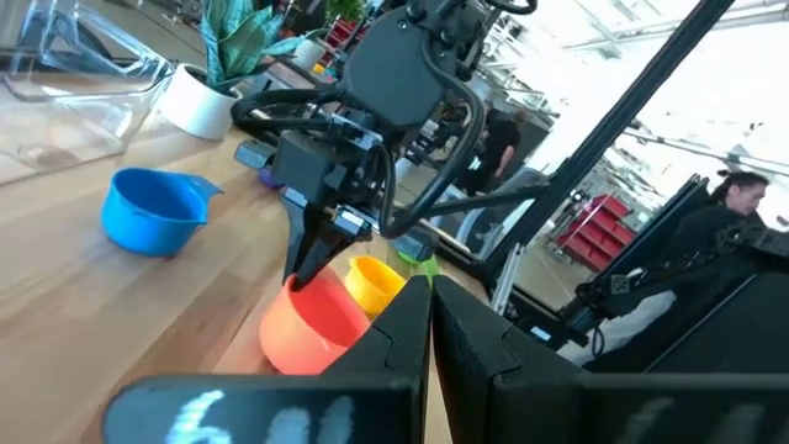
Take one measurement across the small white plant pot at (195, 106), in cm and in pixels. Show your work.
Actual span ≈ 7.3 cm
Edge pixels: (185, 131), (208, 87)
Span in the image = √((208 - 185)² + (131 - 87)²) = 50 px
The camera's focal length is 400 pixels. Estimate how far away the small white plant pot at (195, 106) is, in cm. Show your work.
Distance from the camera = focal length · actual span / span in the image = 400 · 7.3 / 50 = 58.4 cm
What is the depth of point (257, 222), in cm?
49.3
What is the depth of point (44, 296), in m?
0.255
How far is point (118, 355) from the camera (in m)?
0.252
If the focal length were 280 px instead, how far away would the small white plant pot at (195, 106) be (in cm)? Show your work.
Distance from the camera = focal length · actual span / span in the image = 280 · 7.3 / 50 = 40.9 cm
